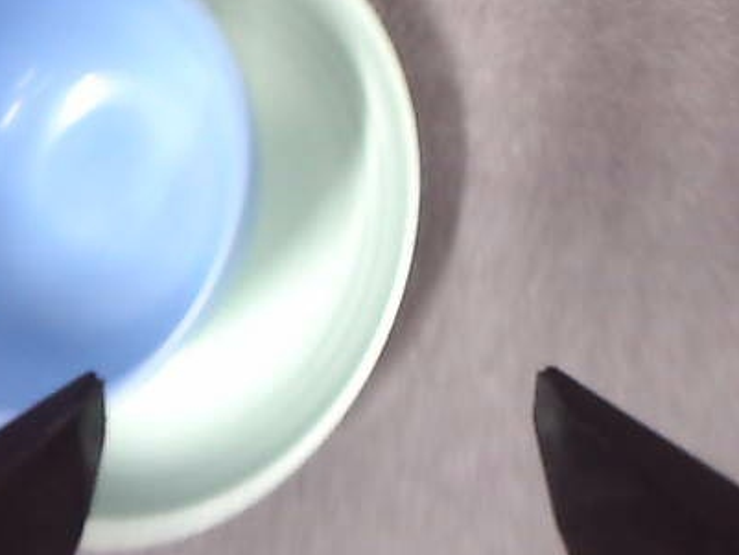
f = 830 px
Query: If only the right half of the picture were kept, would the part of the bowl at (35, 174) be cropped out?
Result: yes
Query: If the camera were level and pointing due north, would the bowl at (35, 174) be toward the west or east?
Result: west
